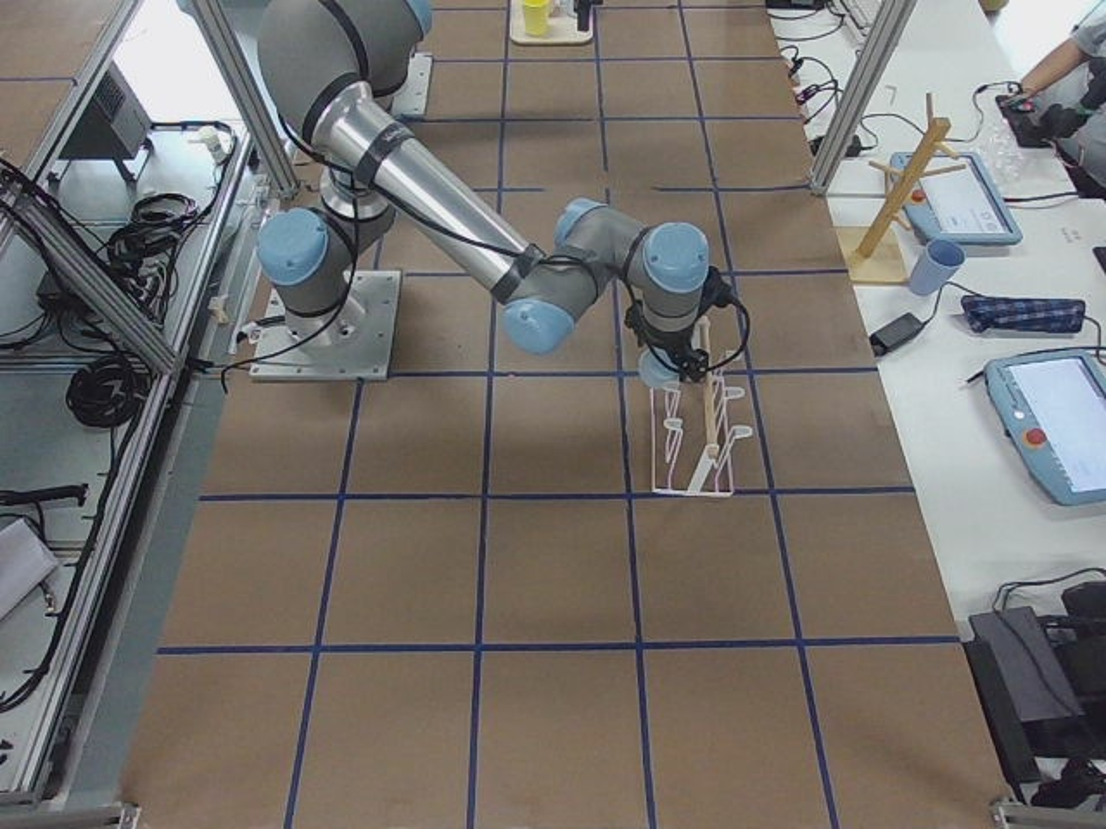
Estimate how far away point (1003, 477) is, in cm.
115.1
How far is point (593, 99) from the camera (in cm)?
157.1
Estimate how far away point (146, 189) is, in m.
2.333
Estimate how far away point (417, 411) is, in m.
1.144
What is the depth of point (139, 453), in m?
1.835
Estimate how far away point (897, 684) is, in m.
0.914
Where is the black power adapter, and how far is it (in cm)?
(894, 334), 128.5 cm
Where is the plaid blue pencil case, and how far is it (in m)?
(1003, 313), 1.292 m
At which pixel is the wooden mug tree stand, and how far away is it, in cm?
(880, 251), 140.1 cm
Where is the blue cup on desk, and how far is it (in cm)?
(940, 259), 130.1 cm
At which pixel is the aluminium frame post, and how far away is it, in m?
(883, 37), 1.104 m
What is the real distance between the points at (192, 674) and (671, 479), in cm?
78.4
